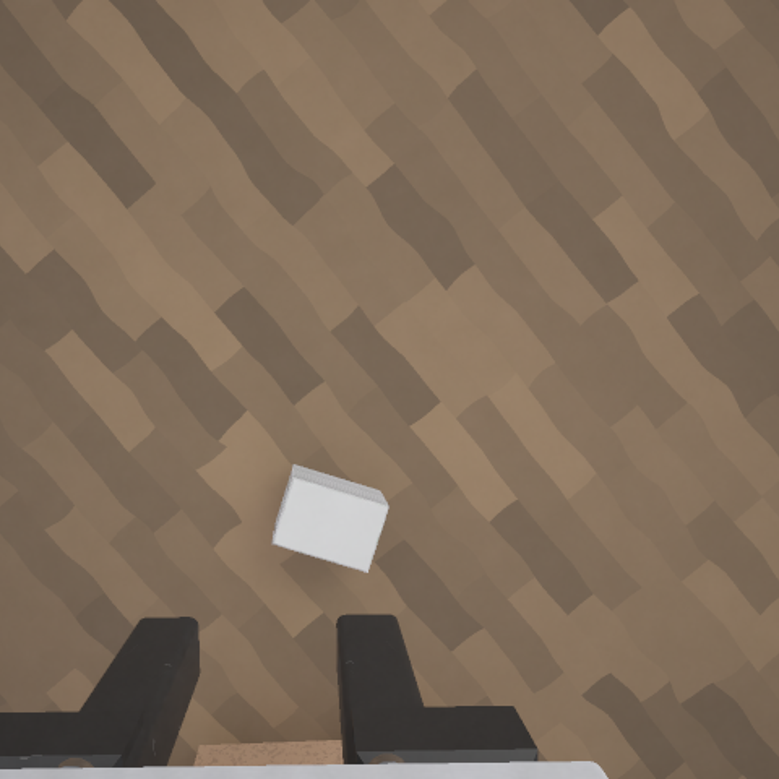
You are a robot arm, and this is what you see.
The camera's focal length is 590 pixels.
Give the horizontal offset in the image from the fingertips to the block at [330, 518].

Roughly 1.3 centimetres right for the block at [330, 518].

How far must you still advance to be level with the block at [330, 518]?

That'd be 6.5 centimetres.

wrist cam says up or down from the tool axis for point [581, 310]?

The answer is up.

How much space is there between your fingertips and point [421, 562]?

I'd put it at 10.0 centimetres.

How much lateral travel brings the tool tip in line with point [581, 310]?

It comes to 9.7 centimetres right.

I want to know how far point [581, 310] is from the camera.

The depth is 19.6 centimetres.

